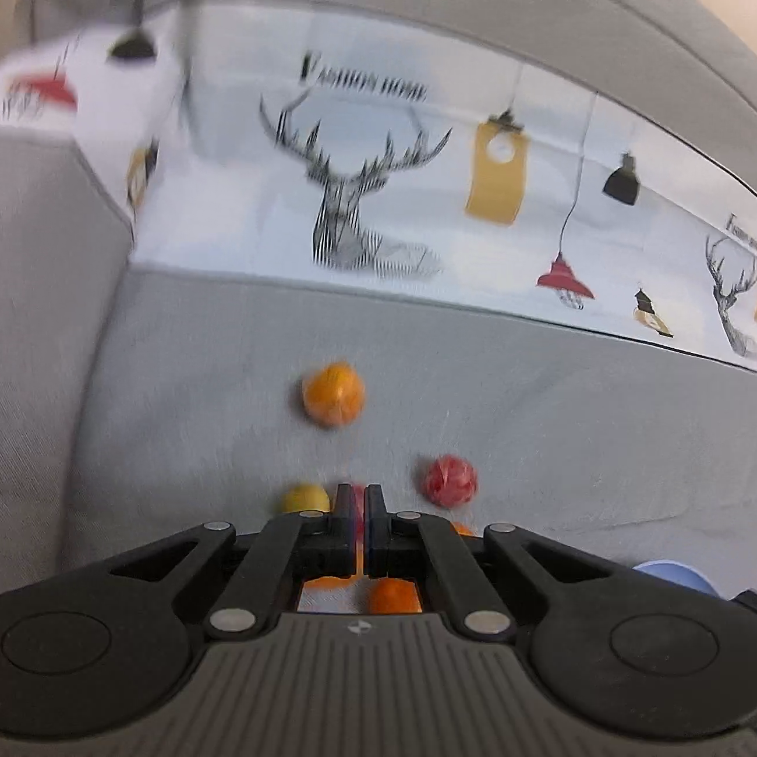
**Question:** If you sort the yellow fruit at pixel <299, 498> and the red fruit at pixel <451, 482> by x ascending, which is at index 0, the red fruit at pixel <451, 482> or the yellow fruit at pixel <299, 498>?
**Answer:** the yellow fruit

**Question:** If this photo were rotated 90 degrees counterclockwise, would the yellow fruit at pixel <299, 498> end up above or below the red fruit at pixel <451, 482>?
**Answer:** below

